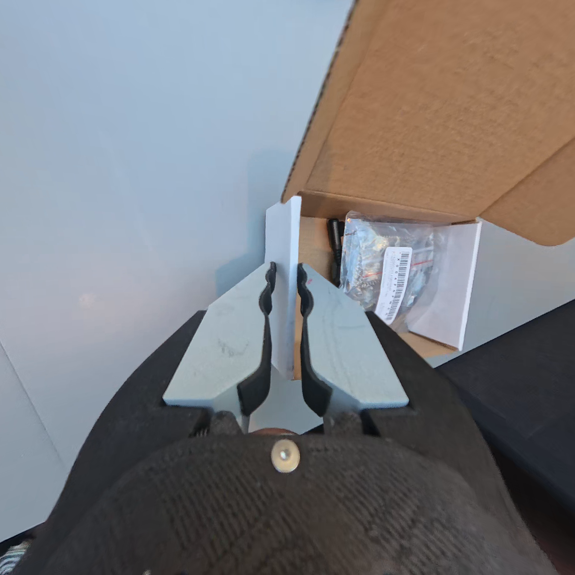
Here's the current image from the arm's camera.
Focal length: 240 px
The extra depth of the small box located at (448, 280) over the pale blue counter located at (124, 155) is 6.1 centimeters.
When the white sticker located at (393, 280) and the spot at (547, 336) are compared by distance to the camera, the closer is the white sticker located at (393, 280).
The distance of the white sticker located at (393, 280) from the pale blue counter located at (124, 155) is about 19.9 centimeters.
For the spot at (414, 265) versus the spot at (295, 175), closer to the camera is the spot at (295, 175).
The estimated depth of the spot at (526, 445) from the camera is 21.2 centimeters.
